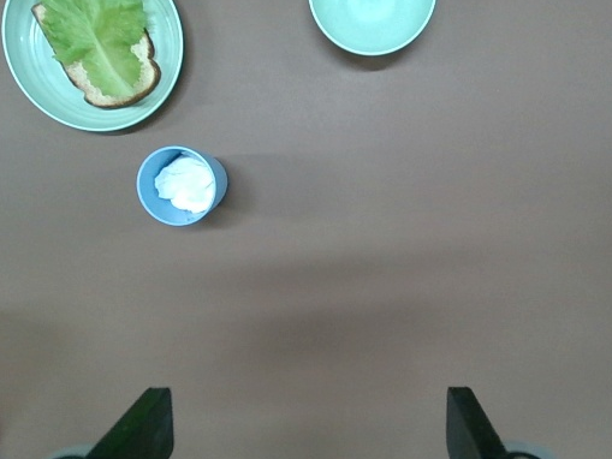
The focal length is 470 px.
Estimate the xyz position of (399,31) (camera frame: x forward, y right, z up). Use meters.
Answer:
(0.502, 0.103, 0.218)

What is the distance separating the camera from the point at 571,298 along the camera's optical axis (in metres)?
0.564

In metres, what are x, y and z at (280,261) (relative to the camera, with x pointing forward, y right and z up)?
(0.578, -0.030, -0.039)

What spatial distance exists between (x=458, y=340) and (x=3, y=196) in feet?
1.926

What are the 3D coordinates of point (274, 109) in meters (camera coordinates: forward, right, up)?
(0.549, -0.036, 0.141)

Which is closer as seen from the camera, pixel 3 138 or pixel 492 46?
pixel 492 46

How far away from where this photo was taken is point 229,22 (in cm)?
53.6

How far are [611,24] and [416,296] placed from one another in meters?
0.394

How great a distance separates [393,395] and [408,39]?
433 millimetres

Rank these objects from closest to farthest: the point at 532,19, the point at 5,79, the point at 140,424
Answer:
the point at 140,424, the point at 532,19, the point at 5,79

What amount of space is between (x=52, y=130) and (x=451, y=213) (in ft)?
1.596

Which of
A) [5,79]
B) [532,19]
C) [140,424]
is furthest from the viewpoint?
[5,79]

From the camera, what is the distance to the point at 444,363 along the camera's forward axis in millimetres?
587

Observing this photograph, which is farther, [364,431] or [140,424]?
[364,431]

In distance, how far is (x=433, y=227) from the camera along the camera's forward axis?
1.837 feet

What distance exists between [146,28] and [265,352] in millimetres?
411

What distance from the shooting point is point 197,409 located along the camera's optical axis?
0.616m

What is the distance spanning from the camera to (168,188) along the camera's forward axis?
516 millimetres

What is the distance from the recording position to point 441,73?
530 mm

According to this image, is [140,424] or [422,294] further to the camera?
[422,294]

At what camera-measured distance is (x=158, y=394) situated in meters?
0.145

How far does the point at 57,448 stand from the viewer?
63.7 centimetres

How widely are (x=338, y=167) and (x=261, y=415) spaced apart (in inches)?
13.16
